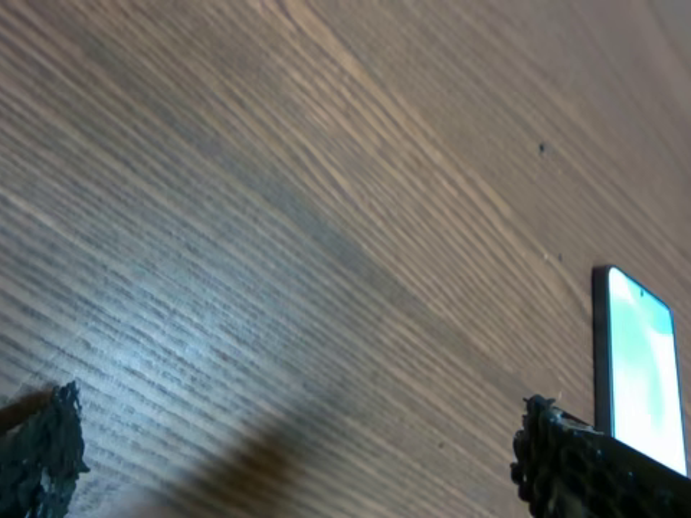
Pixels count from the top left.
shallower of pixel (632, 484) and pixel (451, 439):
pixel (632, 484)
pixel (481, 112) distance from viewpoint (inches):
8.9
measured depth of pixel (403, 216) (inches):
6.9
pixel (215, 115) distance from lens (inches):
5.3
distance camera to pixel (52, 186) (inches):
4.0
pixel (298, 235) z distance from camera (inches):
5.6
